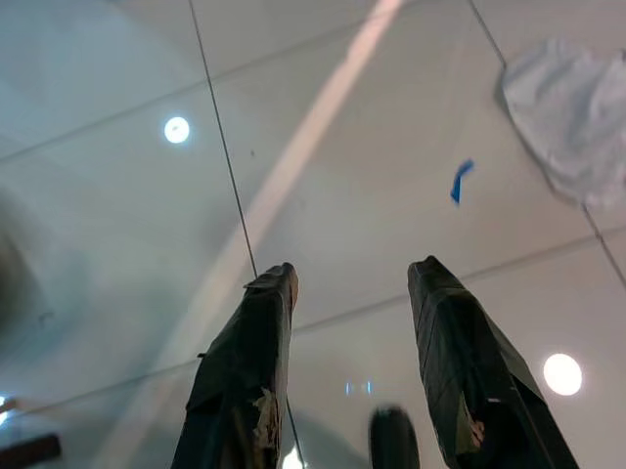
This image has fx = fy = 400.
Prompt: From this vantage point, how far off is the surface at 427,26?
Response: Approximately 82.1 centimetres.

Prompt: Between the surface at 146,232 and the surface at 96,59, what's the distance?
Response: Close to 45.3 centimetres.

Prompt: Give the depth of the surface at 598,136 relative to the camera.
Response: Depth: 66.2 centimetres.

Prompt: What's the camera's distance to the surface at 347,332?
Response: I'd say 68.1 centimetres.

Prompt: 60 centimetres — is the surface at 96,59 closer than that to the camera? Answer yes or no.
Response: No.

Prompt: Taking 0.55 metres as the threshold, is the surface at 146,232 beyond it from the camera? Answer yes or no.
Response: Yes.

